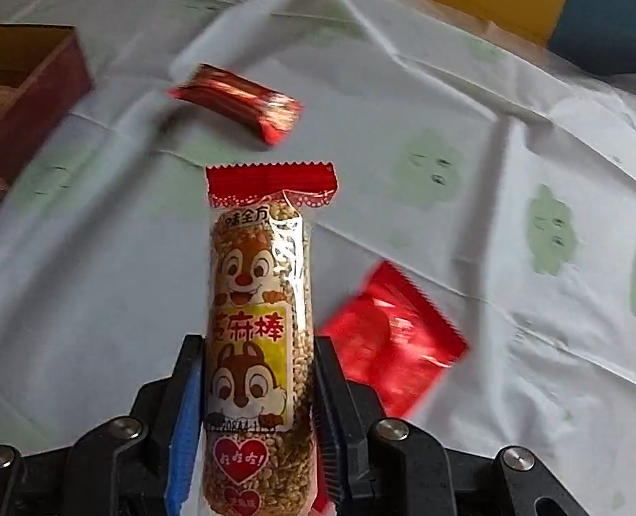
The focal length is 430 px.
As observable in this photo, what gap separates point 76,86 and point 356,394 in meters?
0.28

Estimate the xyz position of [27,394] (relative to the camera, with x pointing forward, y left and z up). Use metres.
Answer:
(0.167, 0.140, -0.071)

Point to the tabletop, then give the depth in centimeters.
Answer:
(500, 168), 26.2 centimeters

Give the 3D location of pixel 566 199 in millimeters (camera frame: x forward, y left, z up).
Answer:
(260, -176, 38)

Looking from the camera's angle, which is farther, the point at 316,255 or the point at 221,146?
the point at 221,146

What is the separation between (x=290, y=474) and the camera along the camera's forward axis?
0.322 feet

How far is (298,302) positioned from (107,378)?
4.92 inches

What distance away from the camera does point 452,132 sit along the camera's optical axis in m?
0.27

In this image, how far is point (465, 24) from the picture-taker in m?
0.67

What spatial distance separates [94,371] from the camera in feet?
0.58

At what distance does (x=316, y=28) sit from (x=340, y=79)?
0.191 ft

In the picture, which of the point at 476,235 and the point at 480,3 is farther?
the point at 480,3

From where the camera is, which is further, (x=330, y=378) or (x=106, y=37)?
(x=106, y=37)

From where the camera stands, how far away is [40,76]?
0.673 ft

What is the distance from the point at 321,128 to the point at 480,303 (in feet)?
0.46

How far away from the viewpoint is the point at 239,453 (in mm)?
96

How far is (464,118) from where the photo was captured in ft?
0.91

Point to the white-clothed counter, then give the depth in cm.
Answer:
(535,306), 22.3 cm

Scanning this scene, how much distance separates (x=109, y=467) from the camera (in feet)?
0.21
